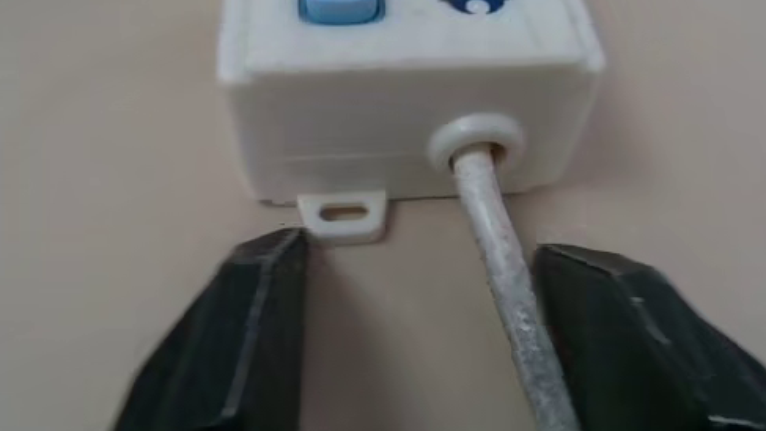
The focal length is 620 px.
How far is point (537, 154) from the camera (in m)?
0.108
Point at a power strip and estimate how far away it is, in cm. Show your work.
Position in the image: (408, 22)
Edge pixels: (222, 31), (593, 31)
Span in the image = 593 - 222 = 371 px
Actual span ≈ 5.8 cm
Distance = focal length × actual span / span in the image = 620 × 5.8 / 371 = 9.7 cm
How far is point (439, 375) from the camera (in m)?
0.101
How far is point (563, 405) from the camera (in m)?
0.083
